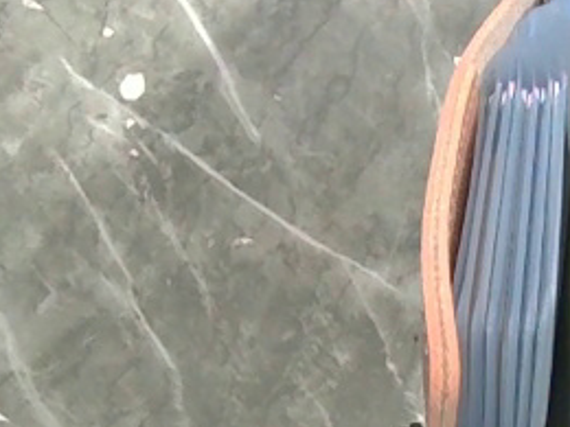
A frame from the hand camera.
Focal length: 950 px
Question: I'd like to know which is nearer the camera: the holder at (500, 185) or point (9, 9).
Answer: The holder at (500, 185) is nearer the lens.

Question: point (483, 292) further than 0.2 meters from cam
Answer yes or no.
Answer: no

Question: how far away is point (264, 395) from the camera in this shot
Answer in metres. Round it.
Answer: Maybe 0.24 meters.

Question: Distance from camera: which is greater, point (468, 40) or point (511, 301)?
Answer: My answer is point (468, 40).

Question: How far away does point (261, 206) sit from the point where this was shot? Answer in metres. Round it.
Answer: Roughly 0.26 meters.

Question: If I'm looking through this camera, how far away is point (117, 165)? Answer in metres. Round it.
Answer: About 0.25 meters.

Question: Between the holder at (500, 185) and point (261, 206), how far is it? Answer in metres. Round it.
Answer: About 0.14 meters apart.

